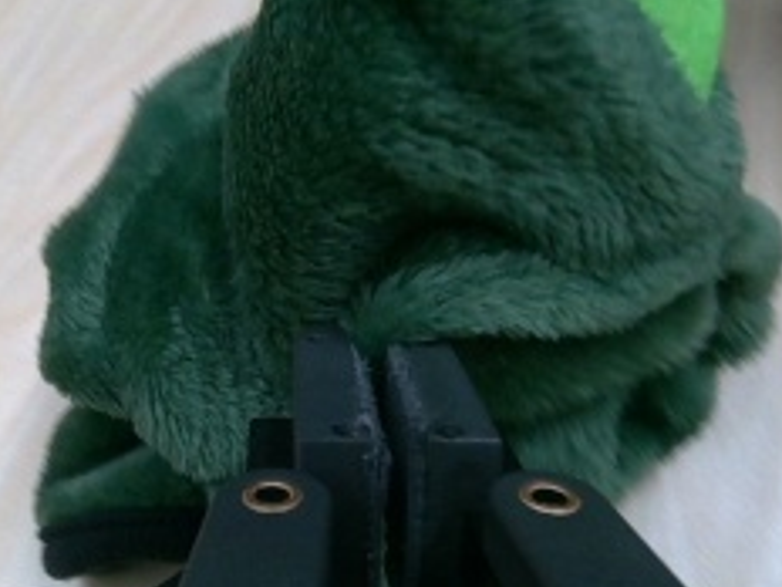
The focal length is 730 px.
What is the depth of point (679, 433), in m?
0.159
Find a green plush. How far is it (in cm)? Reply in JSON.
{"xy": [433, 163], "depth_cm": 9.1}
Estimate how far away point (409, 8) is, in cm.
8.8
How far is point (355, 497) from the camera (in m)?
0.079
